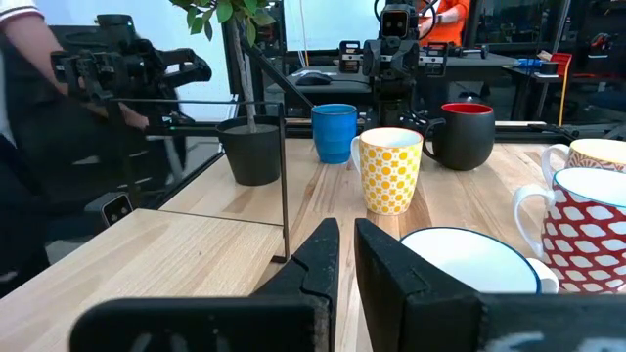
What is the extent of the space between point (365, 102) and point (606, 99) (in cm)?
302.3

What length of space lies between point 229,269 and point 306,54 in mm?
2904

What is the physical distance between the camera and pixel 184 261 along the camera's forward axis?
1.004 ft

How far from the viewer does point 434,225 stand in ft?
1.394

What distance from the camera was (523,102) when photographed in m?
2.299

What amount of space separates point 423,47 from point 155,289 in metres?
0.543

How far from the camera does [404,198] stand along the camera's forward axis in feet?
1.435

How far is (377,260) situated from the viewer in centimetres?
7.7

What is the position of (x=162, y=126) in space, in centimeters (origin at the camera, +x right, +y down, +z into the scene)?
(-40.6, -13.0, 82.2)

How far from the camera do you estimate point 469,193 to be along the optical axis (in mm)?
501

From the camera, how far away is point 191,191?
1.756 ft

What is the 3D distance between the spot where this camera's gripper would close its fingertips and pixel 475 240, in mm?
153

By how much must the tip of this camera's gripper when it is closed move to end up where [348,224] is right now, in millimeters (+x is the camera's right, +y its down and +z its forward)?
(29, 46, 324)

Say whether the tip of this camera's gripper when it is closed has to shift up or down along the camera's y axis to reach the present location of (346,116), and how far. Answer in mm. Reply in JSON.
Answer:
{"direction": "up", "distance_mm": 126}

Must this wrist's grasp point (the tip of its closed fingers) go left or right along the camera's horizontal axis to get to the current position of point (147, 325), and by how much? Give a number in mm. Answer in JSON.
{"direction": "left", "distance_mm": 30}

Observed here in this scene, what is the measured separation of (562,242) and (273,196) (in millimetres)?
373

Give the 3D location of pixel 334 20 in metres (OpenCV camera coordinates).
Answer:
(0.127, -1.370, 2.776)

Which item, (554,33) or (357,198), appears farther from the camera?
(554,33)

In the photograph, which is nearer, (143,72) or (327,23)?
(143,72)

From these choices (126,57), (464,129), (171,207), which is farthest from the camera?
(126,57)

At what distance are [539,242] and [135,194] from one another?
0.531 metres

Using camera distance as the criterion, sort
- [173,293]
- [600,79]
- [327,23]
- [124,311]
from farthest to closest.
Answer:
[327,23] > [600,79] > [173,293] > [124,311]

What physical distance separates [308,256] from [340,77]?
1160 mm

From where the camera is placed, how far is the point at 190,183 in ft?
1.851

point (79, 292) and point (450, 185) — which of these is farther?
point (450, 185)

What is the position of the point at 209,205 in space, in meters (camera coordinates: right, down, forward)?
(-0.168, 0.045, 0.488)

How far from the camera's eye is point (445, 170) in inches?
22.90
